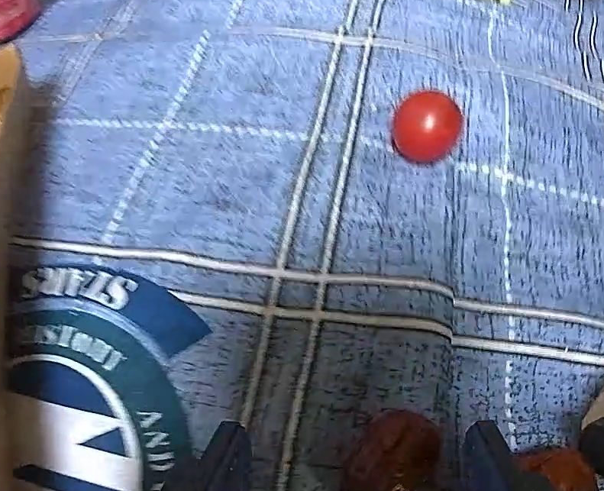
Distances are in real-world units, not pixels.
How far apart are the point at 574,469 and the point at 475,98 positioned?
17.4 centimetres

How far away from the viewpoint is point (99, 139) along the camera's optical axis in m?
0.202

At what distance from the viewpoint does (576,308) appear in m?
0.155

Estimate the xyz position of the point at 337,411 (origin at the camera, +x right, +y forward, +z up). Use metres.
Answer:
(0.010, 0.134, -0.049)

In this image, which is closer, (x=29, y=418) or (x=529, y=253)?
(x=29, y=418)

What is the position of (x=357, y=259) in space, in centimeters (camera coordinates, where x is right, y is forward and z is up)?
(2.0, 16.6, -0.5)

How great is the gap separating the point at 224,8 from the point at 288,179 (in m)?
0.155

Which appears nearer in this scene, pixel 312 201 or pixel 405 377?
pixel 405 377

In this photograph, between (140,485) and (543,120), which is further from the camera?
(543,120)

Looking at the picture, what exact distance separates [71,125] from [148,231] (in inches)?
3.41

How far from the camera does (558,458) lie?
10.8cm

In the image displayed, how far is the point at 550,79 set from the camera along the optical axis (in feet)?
0.761

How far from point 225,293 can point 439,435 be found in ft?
0.272

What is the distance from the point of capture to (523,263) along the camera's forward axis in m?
0.168

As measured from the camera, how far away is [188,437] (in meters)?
0.129

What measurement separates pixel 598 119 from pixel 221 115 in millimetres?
197

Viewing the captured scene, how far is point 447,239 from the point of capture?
0.558 ft

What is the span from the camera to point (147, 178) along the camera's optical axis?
188mm

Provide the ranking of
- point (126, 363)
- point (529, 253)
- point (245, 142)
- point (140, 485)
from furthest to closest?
point (245, 142) → point (529, 253) → point (126, 363) → point (140, 485)

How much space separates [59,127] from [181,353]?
0.140 m

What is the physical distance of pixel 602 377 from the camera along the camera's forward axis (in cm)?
13.9

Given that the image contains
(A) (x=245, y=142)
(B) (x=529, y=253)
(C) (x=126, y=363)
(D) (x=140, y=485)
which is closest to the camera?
(D) (x=140, y=485)

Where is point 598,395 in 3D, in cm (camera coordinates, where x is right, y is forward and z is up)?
(10.3, 13.5, -5.0)
